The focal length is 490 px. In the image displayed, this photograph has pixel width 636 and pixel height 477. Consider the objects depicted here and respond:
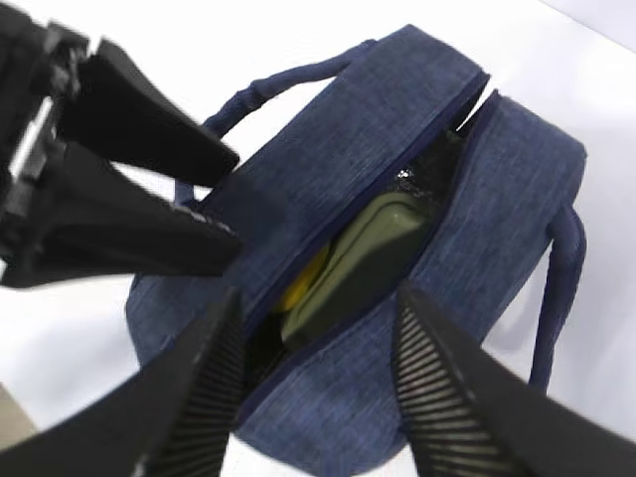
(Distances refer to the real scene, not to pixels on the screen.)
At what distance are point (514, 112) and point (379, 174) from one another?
0.076 meters

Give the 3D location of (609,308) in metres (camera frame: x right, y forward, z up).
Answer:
(0.220, 0.374, -0.067)

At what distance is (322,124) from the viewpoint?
0.217m

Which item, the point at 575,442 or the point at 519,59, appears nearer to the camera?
the point at 575,442

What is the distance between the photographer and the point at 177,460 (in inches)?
2.73

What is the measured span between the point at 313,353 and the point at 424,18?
1.326 feet

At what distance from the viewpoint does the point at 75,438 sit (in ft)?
0.209

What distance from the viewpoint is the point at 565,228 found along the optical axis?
209 millimetres

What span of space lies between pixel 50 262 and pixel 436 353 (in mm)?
129

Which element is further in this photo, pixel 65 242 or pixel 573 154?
pixel 573 154

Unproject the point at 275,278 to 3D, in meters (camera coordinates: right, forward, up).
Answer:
(-0.019, 0.209, -0.025)

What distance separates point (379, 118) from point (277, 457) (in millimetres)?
152

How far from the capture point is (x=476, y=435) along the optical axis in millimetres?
67

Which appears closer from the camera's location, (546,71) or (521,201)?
(521,201)

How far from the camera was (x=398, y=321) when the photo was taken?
112 millimetres

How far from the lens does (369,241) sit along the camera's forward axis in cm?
31.8

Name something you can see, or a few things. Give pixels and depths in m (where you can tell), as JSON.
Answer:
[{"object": "lunch box", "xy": [362, 261], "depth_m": 0.313}, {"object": "yellow lemon", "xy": [303, 281]}]

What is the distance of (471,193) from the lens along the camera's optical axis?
0.215 m
